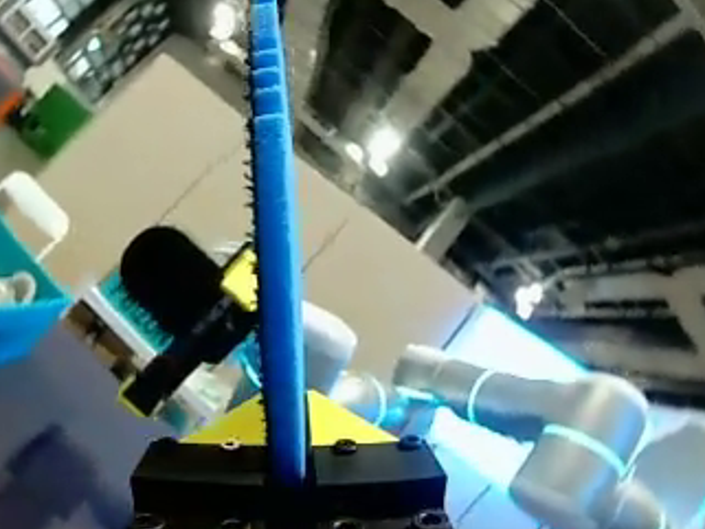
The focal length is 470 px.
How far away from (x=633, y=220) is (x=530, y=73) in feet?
8.357

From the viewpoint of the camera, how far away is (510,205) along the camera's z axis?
7172mm

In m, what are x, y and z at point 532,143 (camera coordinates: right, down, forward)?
(2.575, -1.623, 6.045)

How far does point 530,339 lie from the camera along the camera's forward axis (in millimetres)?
2074

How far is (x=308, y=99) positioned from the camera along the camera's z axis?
26.108 feet

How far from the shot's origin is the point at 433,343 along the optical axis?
7.627 feet

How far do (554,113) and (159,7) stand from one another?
7.117 meters

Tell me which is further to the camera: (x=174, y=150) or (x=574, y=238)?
(x=574, y=238)

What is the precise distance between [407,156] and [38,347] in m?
7.498

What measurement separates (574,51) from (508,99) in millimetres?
1300

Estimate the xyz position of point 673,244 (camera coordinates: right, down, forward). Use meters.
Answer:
(4.511, -0.140, 5.366)

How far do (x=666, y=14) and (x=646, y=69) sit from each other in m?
0.709

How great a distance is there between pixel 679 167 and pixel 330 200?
4.683m

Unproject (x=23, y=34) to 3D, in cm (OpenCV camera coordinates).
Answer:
(-246.6, -172.0, 253.8)

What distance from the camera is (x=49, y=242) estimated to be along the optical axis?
6.237 ft

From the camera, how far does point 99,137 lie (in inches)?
93.77

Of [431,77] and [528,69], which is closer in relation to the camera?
[528,69]

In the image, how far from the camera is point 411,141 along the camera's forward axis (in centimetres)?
743.1

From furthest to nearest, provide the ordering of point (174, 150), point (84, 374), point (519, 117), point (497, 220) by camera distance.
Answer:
1. point (497, 220)
2. point (519, 117)
3. point (174, 150)
4. point (84, 374)

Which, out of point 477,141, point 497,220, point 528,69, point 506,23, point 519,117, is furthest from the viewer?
point 497,220

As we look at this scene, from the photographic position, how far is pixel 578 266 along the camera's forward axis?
7187mm

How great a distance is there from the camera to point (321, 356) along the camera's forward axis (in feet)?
1.646

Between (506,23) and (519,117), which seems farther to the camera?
(519,117)
